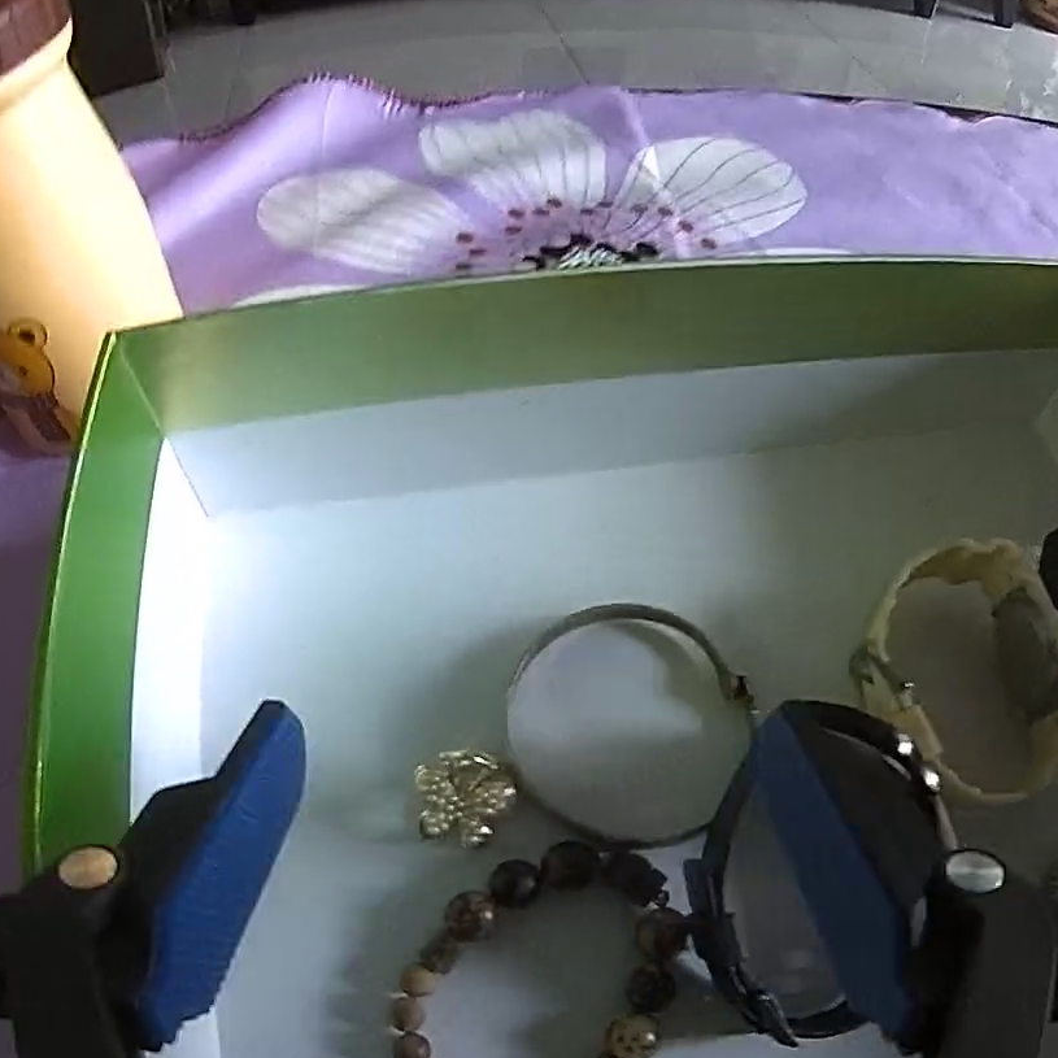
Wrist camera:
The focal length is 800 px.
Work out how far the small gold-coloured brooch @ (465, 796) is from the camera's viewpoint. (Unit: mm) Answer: 160 millimetres
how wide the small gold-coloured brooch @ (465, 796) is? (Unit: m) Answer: 0.021 metres
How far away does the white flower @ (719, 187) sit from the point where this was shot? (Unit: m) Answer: 0.307 metres
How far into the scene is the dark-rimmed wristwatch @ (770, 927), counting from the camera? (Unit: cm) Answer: 15.2 centimetres
